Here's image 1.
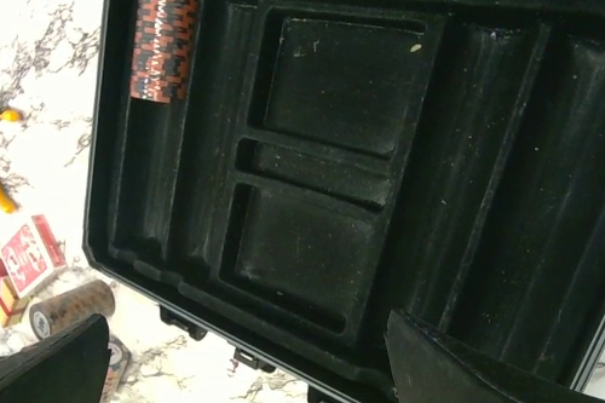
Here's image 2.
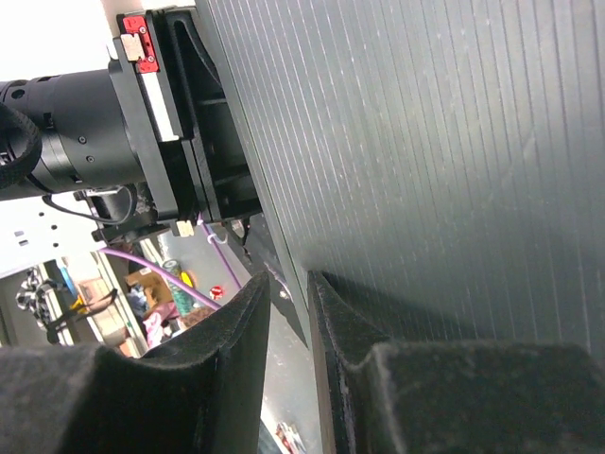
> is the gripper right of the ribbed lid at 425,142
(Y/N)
N
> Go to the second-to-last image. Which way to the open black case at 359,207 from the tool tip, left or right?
Right
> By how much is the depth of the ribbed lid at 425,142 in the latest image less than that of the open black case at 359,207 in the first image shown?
6.9 inches
